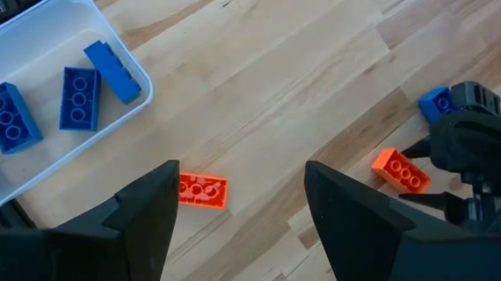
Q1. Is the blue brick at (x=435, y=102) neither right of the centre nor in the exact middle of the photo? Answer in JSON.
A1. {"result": "no"}

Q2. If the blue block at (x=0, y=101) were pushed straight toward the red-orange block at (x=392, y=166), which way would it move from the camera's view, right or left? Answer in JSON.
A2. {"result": "right"}

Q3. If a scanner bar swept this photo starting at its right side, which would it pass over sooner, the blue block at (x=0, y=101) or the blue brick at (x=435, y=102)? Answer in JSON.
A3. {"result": "the blue brick"}

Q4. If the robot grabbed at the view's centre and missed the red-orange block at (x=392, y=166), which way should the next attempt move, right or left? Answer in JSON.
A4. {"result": "right"}

